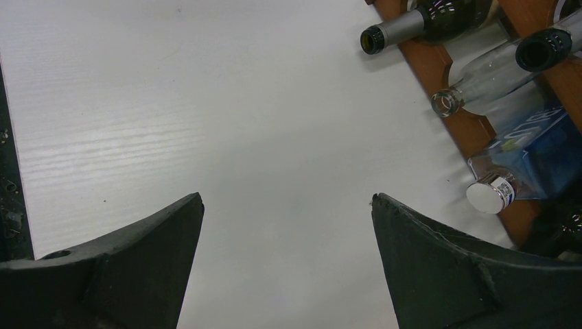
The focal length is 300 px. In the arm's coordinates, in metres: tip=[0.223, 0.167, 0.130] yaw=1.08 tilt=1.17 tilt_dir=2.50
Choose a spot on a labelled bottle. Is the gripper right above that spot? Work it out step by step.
Labelled bottle: at (548, 46)
Where the gripper would land: (241, 218)
Offset right in the picture: about 0.185 m
Offset up in the picture: about 0.114 m
Picture right, in the arm's axes = (cos(yaw), sin(yaw)) = (cos(1.08), sin(1.08)) = (0.471, 0.882)
Picture up, in the arm's axes = (-sin(yaw), cos(yaw)) = (-0.882, 0.471)
Move = offset right * picture right + offset up * picture up = 0.185 * (0.471, 0.882) + 0.114 * (-0.882, 0.471) = (-0.013, 0.217) m
New position = tip + move = (0.223, 0.167) + (-0.013, 0.217) = (0.210, 0.384) m
Length of the move = sqrt((-0.013)^2 + 0.217^2) = 0.217 m
Lined up (within 0.02 m)? 0.217 >= 0.02, so no
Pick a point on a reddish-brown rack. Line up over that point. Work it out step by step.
Reddish-brown rack: at (564, 79)
Where the gripper would land: (241, 218)
Offset right in the picture: about 0.242 m
Offset up in the picture: about 0.111 m
Picture right, in the arm's axes = (cos(yaw), sin(yaw)) = (cos(1.08), sin(1.08)) = (0.471, 0.882)
Picture up, in the arm's axes = (-sin(yaw), cos(yaw)) = (-0.882, 0.471)
Move = offset right * picture right + offset up * picture up = 0.242 * (0.471, 0.882) + 0.111 * (-0.882, 0.471) = (0.016, 0.266) m
New position = tip + move = (0.223, 0.167) + (0.016, 0.266) = (0.239, 0.433) m
Length of the move = sqrt(0.016^2 + 0.266^2) = 0.266 m
Lined up before the move (within 0.02 m)? 0.266 >= 0.02, so no
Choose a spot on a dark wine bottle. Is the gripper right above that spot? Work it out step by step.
Dark wine bottle: at (554, 238)
Where the gripper would land: (241, 218)
Offset right in the picture: about 0.324 m
Offset up in the picture: about -0.016 m
Picture right, in the arm's axes = (cos(yaw), sin(yaw)) = (cos(1.08), sin(1.08)) = (0.471, 0.882)
Picture up, in the arm's axes = (-sin(yaw), cos(yaw)) = (-0.882, 0.471)
Move = offset right * picture right + offset up * picture up = 0.324 * (0.471, 0.882) + (-0.016) * (-0.882, 0.471) = (0.167, 0.278) m
New position = tip + move = (0.223, 0.167) + (0.167, 0.278) = (0.390, 0.445) m
Length of the move = sqrt(0.167^2 + 0.278^2) = 0.324 m
Lined up (within 0.02 m)? 0.324 >= 0.02, so no
